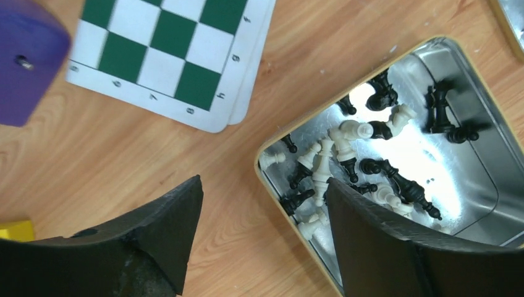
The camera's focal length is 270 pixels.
The side offset from the fingertips to the metal tray at pixel [468, 173] works out to 200 mm to the right.
Distance from the fingertips to the board at pixel [172, 70]: 166 mm.
From the fingertips, the distance to the yellow block at pixel [16, 230] comes to 267 mm.
Looking down the gripper's axis, the fingertips are behind the metal tray at pixel [468, 173] by 67 mm.
